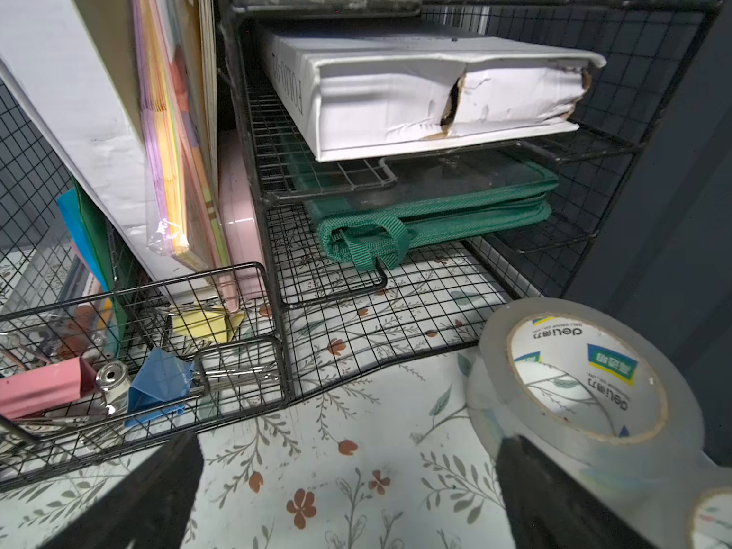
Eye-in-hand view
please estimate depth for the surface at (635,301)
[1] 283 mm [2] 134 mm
1

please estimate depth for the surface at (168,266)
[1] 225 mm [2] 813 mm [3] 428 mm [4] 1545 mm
1

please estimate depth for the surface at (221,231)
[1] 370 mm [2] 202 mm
2

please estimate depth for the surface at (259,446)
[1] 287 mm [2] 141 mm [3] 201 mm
3

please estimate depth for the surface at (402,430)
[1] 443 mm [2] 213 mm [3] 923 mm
2

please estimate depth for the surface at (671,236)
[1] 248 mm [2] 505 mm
1

